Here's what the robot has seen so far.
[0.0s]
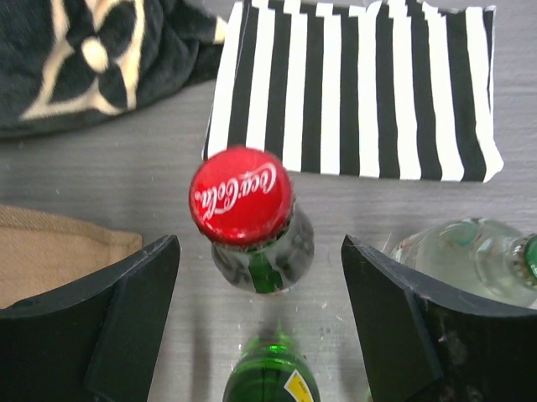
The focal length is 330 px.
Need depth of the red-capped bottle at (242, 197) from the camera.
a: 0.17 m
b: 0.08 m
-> b
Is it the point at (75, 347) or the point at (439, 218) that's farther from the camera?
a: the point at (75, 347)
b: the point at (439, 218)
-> b
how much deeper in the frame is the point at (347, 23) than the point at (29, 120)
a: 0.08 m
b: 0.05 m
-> a
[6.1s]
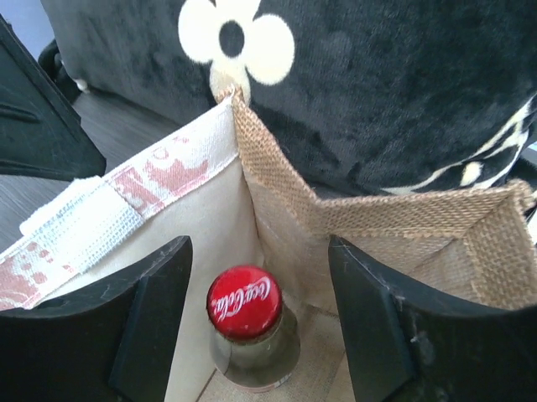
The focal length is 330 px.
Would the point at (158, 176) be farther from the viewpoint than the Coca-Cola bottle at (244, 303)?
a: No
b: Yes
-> b
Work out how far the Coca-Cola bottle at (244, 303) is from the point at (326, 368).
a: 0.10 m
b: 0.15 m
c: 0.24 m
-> c
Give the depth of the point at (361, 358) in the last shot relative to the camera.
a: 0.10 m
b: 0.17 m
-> a
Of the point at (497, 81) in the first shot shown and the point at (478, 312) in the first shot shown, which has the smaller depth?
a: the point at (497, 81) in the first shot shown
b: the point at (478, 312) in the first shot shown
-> b
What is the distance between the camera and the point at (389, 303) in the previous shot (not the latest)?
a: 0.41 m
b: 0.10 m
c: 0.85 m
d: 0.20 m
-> b
